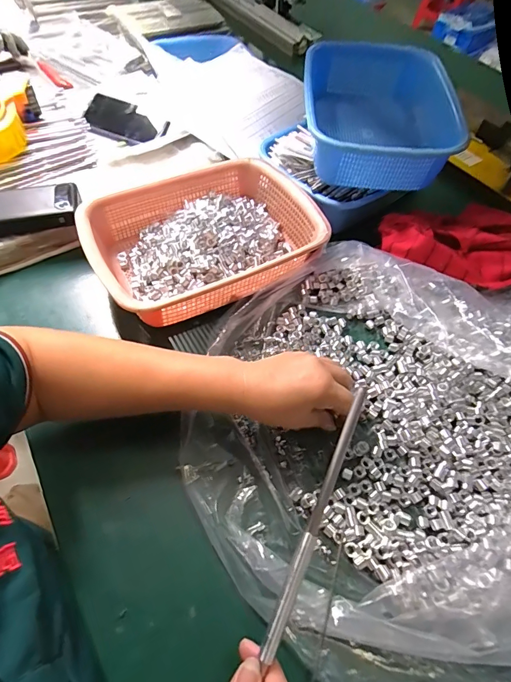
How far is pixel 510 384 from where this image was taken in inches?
17.02

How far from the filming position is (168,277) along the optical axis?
49.4 centimetres

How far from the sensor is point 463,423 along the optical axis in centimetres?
41.6

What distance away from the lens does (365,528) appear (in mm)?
355

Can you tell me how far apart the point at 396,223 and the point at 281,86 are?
38.0 cm

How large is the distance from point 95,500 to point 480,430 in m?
0.41

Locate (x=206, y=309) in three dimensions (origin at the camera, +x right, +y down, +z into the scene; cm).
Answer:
(-6.2, -4.0, 47.5)

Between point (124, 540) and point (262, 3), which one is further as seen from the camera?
point (262, 3)

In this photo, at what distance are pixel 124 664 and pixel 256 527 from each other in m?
0.14

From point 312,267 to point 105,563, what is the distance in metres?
0.40

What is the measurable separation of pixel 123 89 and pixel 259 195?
0.47 meters

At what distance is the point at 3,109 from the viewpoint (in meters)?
0.54

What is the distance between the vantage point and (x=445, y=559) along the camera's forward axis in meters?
0.34

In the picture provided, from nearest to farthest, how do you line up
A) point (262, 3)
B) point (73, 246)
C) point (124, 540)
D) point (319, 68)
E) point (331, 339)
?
point (124, 540), point (331, 339), point (73, 246), point (319, 68), point (262, 3)

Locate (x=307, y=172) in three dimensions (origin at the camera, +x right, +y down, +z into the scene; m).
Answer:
(0.078, -0.252, 0.562)

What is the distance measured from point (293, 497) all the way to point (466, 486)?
17.6 cm

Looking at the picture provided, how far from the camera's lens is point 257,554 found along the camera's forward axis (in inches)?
13.32

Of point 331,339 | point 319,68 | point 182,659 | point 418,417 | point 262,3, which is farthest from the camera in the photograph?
point 262,3

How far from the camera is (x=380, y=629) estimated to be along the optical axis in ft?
1.02

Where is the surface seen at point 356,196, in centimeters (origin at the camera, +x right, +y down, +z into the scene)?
(14.4, -20.6, 53.7)

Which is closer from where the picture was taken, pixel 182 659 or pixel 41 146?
pixel 182 659

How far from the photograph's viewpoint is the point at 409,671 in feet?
0.98

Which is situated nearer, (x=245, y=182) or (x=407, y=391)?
(x=407, y=391)
